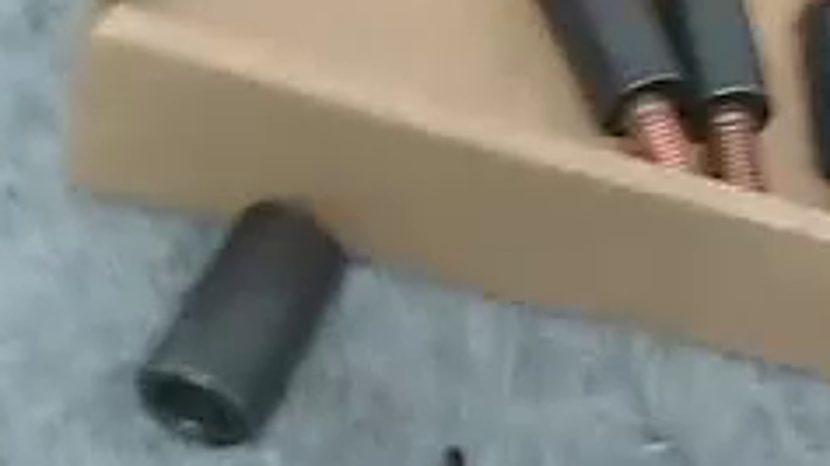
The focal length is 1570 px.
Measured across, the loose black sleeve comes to 1.9 centimeters.
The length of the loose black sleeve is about 3.9 centimeters.
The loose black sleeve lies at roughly 22.8 centimeters from the camera.
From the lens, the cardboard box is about 24.5 centimeters away.
